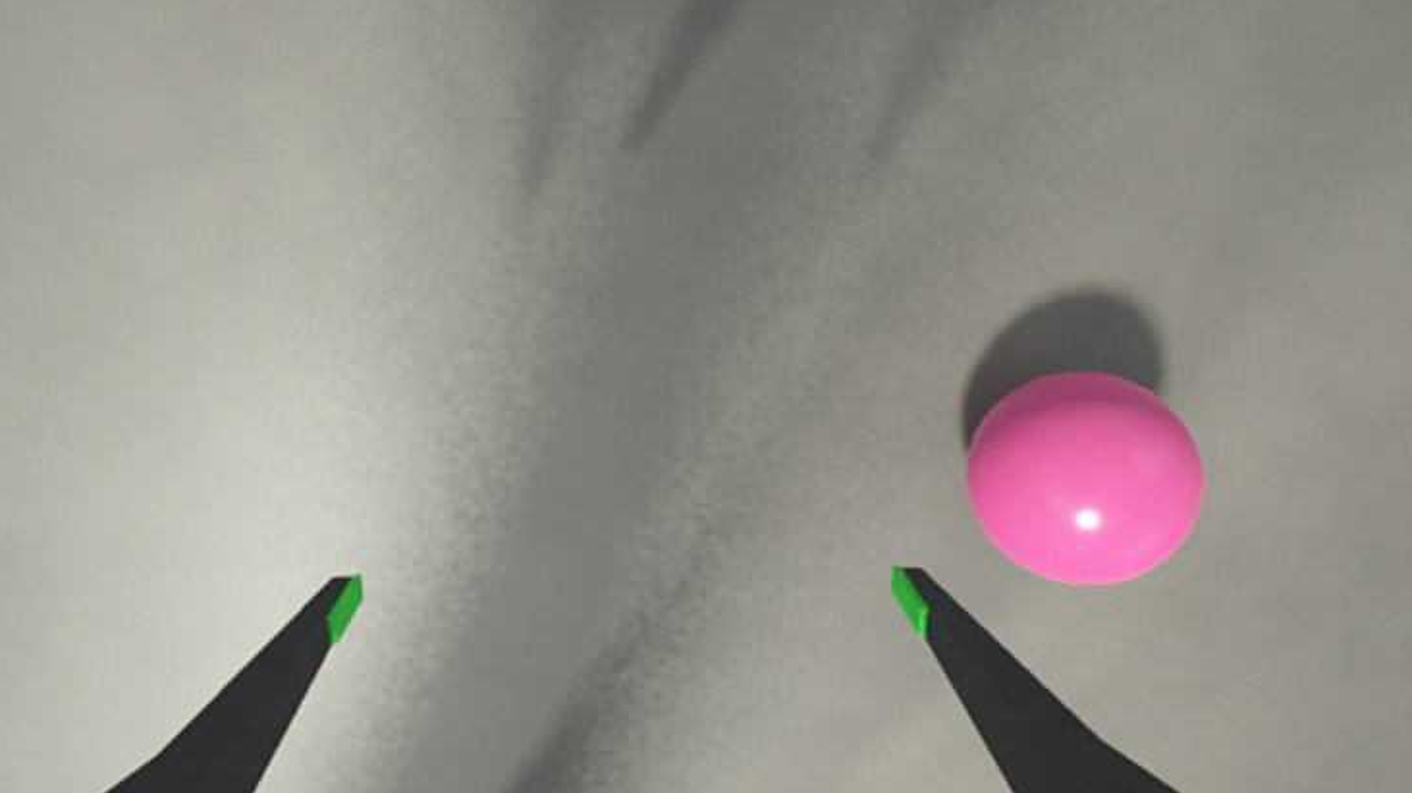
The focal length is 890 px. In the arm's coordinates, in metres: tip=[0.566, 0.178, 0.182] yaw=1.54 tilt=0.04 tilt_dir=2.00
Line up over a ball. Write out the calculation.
Ball: pixel (1085, 477)
Going straight down, the gripper lands at: (611, 409)
Offset right in the image ≈ 0.112 m
Offset up in the image ≈ -0.005 m
Image right, in the arm's axes = (cos(yaw), sin(yaw)) = (cos(1.54), sin(1.54)) = (0.031, 1.000)
Image up, in the arm's axes = (-sin(yaw), cos(yaw)) = (-1.000, 0.031)
Move = offset right · image right + offset up · image up = 0.112 · (0.031, 1.000) + (-0.005) · (-1.000, 0.031) = (0.008, 0.112) m
Goal = tip + move = (0.566, 0.178) + (0.008, 0.112) = (0.574, 0.290) m
Length of the move = √(0.008² + 0.112²) = 0.112 m
Lined up already (within 0.02 m)? 0.112 ≥ 0.02, so no
